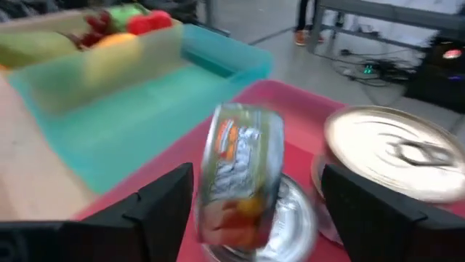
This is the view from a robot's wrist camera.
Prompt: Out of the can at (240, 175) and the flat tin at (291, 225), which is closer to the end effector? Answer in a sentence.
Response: The jaws are nearer to one of the can at (240, 175) and the flat tin at (291, 225), namely the can.

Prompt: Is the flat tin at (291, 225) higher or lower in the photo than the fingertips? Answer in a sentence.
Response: In the photo, the flat tin at (291, 225) appears lower than the fingertips.

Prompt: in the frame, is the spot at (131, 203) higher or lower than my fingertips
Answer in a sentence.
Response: The spot at (131, 203) is lower in the frame.

